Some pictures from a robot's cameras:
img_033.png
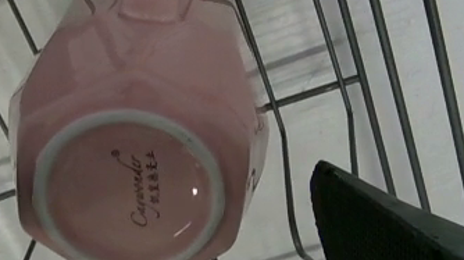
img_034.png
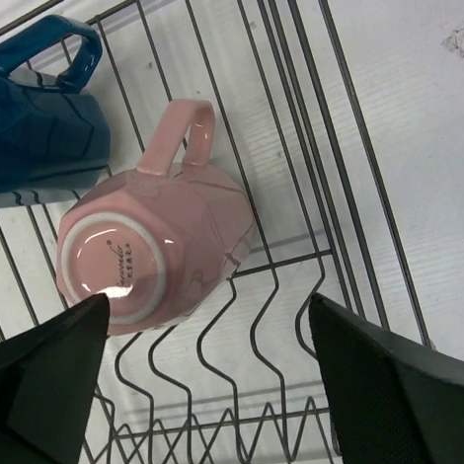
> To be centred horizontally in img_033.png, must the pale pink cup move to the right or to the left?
right
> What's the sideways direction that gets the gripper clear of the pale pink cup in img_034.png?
right
